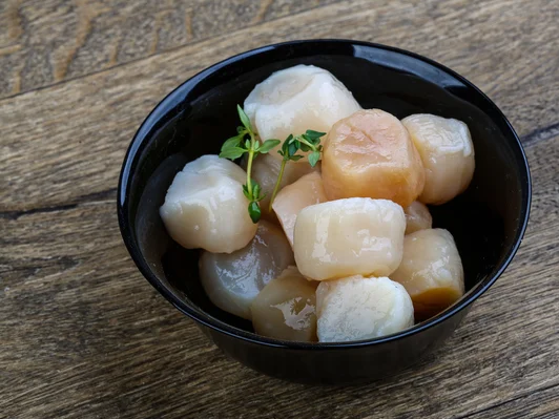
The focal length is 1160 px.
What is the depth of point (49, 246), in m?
0.438
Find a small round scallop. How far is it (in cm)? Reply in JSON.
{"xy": [297, 103], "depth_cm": 38.0}
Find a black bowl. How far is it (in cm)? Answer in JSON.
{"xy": [373, 87], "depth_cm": 41.2}
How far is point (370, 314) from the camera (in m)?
0.345
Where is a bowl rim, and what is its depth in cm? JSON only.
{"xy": [299, 344], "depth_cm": 33.4}
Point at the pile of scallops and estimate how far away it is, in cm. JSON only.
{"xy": [327, 216], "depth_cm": 34.9}
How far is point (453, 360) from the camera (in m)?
0.399
